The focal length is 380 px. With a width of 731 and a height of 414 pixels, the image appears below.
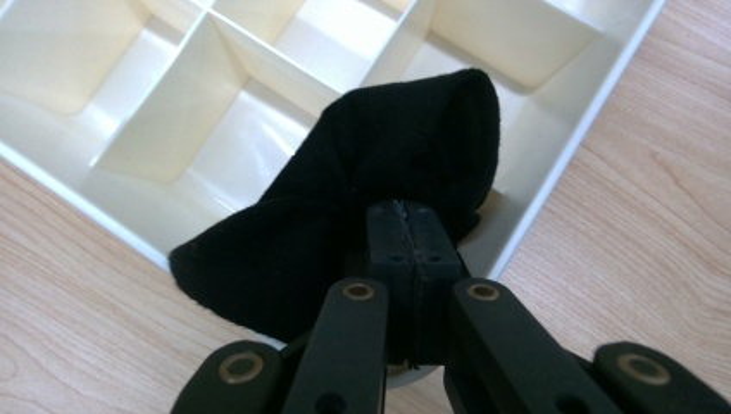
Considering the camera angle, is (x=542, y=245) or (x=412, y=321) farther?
(x=542, y=245)

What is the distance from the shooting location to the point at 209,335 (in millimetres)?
161

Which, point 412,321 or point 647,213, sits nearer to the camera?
point 412,321

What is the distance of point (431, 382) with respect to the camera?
15.6cm

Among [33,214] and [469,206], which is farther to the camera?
[33,214]

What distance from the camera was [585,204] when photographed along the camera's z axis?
16.3 centimetres

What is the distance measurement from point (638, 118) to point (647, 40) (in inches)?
1.48

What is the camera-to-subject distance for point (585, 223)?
0.16 metres

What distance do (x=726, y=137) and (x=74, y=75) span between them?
0.921ft

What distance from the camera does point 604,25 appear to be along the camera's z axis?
12.6 centimetres

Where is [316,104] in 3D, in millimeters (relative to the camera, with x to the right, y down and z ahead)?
(-19, -41, 149)

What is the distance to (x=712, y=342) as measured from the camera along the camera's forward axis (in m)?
0.15

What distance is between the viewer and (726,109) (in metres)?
0.17

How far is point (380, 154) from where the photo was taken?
0.09 metres

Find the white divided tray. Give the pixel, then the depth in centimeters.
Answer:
[569,137], 8.8 centimeters

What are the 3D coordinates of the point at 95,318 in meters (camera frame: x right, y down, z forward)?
(-0.118, 0.049, 0.163)

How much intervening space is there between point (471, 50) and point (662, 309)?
0.451ft
